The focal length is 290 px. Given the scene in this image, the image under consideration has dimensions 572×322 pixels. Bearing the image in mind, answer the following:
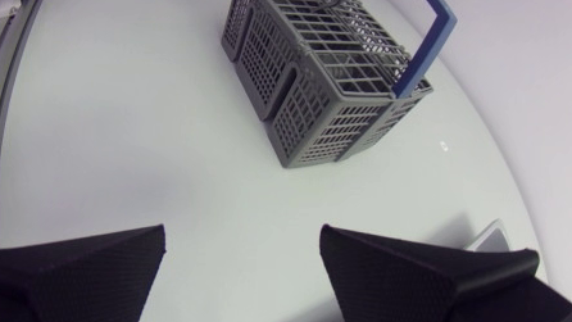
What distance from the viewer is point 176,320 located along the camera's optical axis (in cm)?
19.5

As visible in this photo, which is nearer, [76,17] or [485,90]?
[76,17]

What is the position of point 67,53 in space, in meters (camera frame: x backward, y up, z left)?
(-0.274, 0.139, 0.272)

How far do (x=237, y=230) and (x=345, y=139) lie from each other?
134 mm

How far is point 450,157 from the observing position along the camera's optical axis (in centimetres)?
44.9

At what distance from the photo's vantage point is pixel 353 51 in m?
0.25

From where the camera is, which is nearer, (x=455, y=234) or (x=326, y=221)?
(x=326, y=221)

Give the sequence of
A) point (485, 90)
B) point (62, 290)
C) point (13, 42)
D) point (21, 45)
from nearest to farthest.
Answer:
point (62, 290) < point (13, 42) < point (21, 45) < point (485, 90)

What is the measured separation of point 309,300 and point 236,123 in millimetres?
197

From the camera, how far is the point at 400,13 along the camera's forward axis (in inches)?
29.39

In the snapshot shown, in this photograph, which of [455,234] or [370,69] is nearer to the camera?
[370,69]

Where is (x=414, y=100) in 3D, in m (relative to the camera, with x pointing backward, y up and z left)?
(-0.276, 0.060, -0.134)

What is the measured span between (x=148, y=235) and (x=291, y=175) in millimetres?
227

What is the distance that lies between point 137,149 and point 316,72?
17.9cm

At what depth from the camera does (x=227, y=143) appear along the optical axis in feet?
0.97

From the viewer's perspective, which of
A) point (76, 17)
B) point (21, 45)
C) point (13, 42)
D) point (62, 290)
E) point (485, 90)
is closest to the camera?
point (62, 290)

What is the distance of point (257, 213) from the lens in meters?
0.27

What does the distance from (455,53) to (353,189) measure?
0.58 m

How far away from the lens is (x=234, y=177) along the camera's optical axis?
0.28 m

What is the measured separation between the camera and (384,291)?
6.8cm

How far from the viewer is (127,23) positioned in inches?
13.17

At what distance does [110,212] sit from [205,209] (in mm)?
86

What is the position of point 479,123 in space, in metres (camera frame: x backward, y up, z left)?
(-0.577, 0.084, -0.460)
